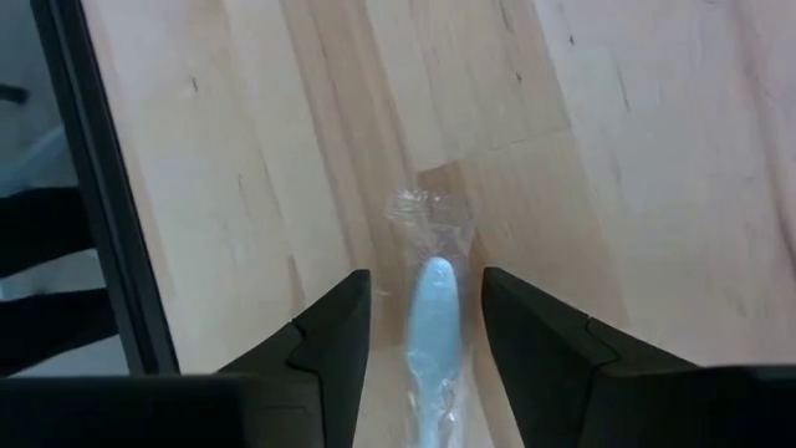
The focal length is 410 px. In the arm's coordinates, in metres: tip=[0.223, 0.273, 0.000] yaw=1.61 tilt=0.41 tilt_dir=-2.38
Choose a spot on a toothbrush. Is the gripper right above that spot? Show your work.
Toothbrush: at (435, 324)
Going straight down, the gripper lands at: (435, 290)
Error right in the picture: about 0.001 m
Error up in the picture: about -0.009 m
Picture right, in the arm's axes = (cos(yaw), sin(yaw)) = (cos(1.61), sin(1.61)) = (-0.039, 0.999)
Picture up, in the arm's axes = (-sin(yaw), cos(yaw)) = (-0.999, -0.039)
Move = error right * picture right + error up * picture up = 0.001 * (-0.039, 0.999) + (-0.009) * (-0.999, -0.039) = (0.009, 0.001) m
New position = tip + move = (0.223, 0.273) + (0.009, 0.001) = (0.232, 0.274) m
Length of the move = sqrt(0.009^2 + 0.001^2) = 0.009 m
Lined up (within 0.02 m)? 0.009 < 0.02, so yes
